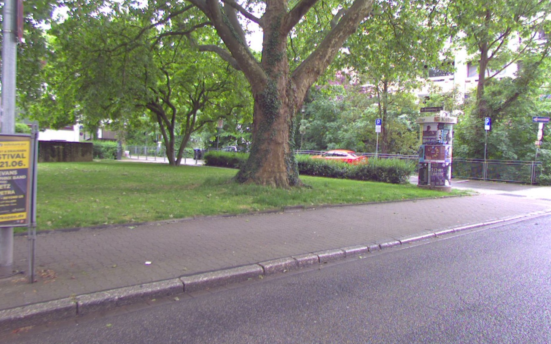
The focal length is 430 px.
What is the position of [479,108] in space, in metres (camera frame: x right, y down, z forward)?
(12.17, -3.66, 25.99)

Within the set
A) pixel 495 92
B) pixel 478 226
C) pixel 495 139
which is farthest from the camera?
pixel 495 92

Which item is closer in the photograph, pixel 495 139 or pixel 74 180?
pixel 74 180

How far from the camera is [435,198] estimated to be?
14.2 m

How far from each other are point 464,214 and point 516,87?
17.6 metres

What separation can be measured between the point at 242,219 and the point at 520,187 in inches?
660

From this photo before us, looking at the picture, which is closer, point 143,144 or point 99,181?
point 99,181

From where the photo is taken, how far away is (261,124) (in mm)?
12277

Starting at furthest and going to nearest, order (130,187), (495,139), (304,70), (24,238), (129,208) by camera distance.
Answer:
(495,139) → (304,70) → (130,187) → (129,208) → (24,238)

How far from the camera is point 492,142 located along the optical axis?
25.5 meters

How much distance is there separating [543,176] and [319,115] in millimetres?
18778

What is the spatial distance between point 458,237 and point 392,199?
4363 mm

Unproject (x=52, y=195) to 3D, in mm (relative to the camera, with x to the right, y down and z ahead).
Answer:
(-5122, 525, 9704)

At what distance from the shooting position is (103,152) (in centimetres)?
3358

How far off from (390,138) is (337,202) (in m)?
23.9

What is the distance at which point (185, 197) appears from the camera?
10177 mm

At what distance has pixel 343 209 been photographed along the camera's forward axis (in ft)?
35.0

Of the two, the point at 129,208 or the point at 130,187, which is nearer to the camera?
the point at 129,208

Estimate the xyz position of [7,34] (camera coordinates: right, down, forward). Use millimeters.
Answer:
(-2859, -1407, 4439)

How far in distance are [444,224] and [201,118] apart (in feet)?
75.8

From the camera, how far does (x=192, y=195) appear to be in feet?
34.5

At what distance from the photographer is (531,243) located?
8.00 meters

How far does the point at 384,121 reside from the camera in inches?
1289
